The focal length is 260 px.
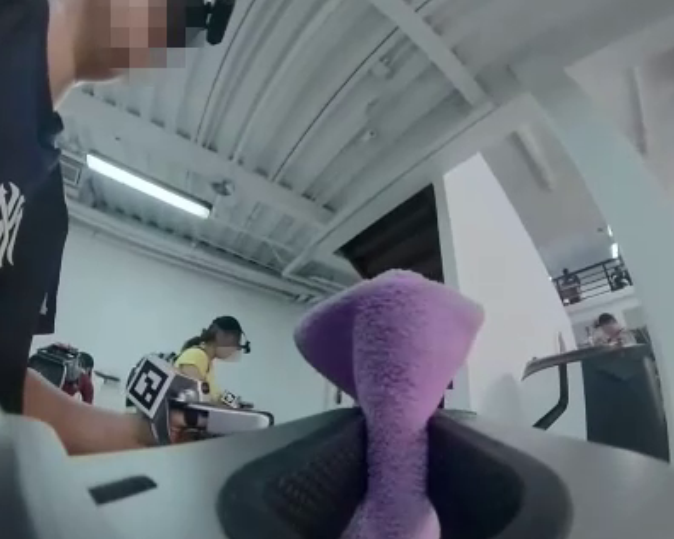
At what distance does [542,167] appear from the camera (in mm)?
3255

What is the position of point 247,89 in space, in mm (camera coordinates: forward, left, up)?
(1488, 614, 1143)

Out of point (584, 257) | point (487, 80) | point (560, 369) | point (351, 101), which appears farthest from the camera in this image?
point (584, 257)

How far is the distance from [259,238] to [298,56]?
6.514 feet

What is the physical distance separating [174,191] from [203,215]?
0.998 feet

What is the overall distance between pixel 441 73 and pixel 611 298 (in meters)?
5.041

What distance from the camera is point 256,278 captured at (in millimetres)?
3345

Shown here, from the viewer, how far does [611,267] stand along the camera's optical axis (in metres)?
3.507

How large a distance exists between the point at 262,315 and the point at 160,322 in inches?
50.24

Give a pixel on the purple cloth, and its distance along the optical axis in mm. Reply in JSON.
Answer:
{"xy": [382, 429], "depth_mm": 90}

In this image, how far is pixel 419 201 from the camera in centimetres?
195.7

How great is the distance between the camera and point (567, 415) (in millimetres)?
761

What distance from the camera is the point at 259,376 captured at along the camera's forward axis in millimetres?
3166

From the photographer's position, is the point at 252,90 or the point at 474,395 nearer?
the point at 474,395

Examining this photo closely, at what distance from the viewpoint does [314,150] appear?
188.7 centimetres

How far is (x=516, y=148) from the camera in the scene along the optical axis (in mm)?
3119

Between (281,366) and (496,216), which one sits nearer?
(496,216)

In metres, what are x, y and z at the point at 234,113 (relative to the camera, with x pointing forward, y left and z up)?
(1.657, 0.750, 1.076)
